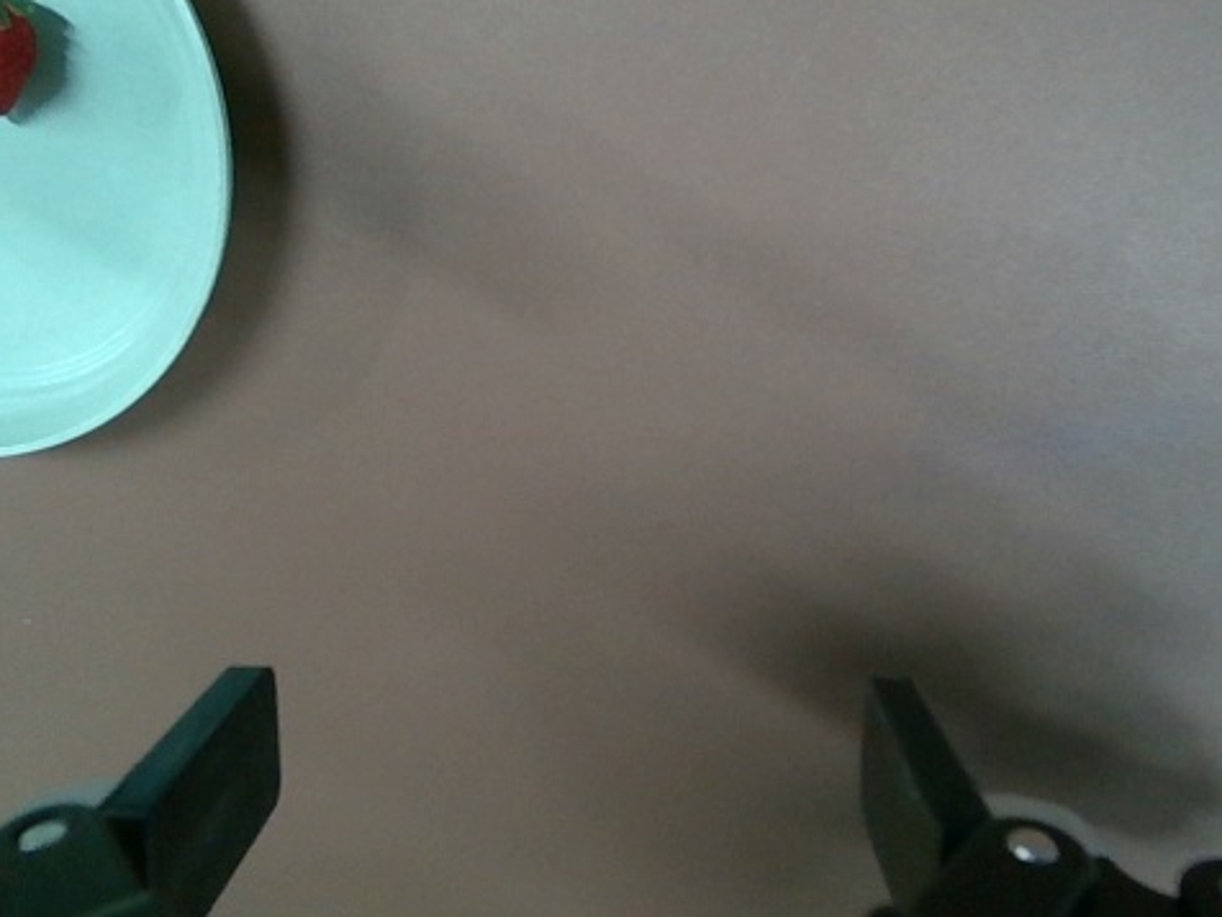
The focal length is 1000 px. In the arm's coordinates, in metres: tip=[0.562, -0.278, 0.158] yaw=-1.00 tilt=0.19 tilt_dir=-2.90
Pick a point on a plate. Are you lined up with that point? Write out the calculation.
Plate: at (116, 319)
Going straight down, the gripper lands at: (633, 415)
Offset right in the picture ≈ -0.164 m
Offset up in the picture ≈ 0.034 m
Picture right, in the arm's axes = (cos(yaw), sin(yaw)) = (cos(-1.00), sin(-1.00)) = (0.540, -0.841)
Picture up, in the arm's axes = (-sin(yaw), cos(yaw)) = (0.841, 0.540)
Move = offset right × picture right + offset up × picture up = -0.164 × (0.540, -0.841) + 0.034 × (0.841, 0.540) = (-0.060, 0.156) m
Goal = tip + move = (0.562, -0.278) + (-0.060, 0.156) = (0.502, -0.122) m
Length of the move = √((-0.060)² + 0.156²) = 0.167 m
Lined up (within 0.02 m)? 0.167 ≥ 0.02, so no
